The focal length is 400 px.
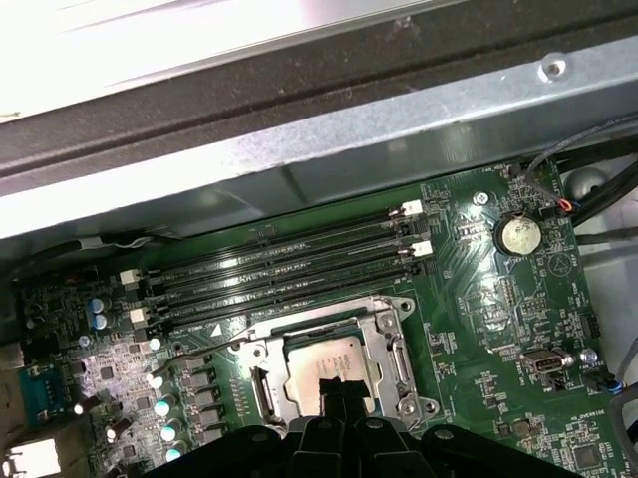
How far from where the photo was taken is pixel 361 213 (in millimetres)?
210

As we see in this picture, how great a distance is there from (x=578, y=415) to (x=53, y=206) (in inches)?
9.83

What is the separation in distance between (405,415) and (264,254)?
4.41 inches

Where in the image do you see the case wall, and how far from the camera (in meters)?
(349, 128), 0.064 meters

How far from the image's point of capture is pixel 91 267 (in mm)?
218

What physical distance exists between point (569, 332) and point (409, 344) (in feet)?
0.279

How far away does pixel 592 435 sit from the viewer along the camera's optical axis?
0.206 m

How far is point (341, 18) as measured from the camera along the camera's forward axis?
0.240m

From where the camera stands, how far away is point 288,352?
0.207 m

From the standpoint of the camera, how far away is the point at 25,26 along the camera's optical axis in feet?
0.799

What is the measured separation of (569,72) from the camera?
0.063 meters

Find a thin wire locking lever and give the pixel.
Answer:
(203,352)

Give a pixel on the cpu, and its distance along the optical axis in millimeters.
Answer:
(323,358), 204 millimeters

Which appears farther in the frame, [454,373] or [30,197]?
[454,373]

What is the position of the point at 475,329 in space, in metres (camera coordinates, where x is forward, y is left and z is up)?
(0.209, -0.083, -0.045)

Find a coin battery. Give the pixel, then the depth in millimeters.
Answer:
[518, 235], 202 millimeters

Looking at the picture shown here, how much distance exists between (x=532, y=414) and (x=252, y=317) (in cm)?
15.8

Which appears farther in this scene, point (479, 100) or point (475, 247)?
point (475, 247)

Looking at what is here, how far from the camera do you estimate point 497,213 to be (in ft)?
0.685

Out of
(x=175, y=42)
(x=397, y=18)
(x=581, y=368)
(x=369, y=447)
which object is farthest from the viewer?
(x=175, y=42)

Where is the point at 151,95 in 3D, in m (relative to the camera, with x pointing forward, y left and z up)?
(0.064, 0.027, 0.024)
